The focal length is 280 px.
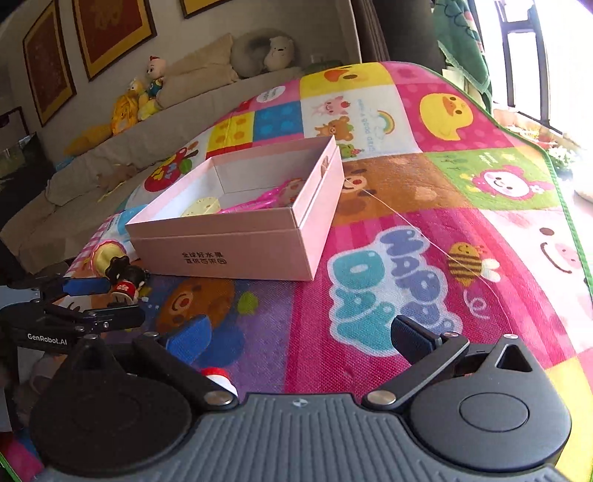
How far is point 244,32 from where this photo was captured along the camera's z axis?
1082mm

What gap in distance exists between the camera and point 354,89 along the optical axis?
0.488 m

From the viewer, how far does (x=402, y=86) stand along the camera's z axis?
18.33 inches

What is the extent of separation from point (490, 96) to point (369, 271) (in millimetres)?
1500

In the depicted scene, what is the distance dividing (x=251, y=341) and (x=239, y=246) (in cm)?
7.7

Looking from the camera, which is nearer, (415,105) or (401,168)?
(401,168)

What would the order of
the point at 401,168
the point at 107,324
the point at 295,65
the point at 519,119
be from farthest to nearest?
the point at 519,119 → the point at 295,65 → the point at 401,168 → the point at 107,324

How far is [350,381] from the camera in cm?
14.8

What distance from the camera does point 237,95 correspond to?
1.111m

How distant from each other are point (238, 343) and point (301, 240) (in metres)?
0.089

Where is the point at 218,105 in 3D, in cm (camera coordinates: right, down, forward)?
(-39.0, -69.5, 114.4)

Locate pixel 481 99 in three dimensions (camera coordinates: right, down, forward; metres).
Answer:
(0.962, -0.807, 1.066)

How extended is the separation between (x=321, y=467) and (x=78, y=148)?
7.134ft

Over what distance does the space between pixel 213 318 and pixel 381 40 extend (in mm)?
960

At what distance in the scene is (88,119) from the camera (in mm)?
1440

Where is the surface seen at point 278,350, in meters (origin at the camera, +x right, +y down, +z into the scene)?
(-0.015, 0.068, 0.180)

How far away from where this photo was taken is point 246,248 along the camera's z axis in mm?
221

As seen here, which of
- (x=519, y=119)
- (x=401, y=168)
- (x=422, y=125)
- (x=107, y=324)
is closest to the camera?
(x=107, y=324)

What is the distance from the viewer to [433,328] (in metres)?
0.161

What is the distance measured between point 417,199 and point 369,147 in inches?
8.23

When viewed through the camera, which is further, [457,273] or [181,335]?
[457,273]

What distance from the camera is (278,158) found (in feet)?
1.216

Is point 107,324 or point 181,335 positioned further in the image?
point 107,324
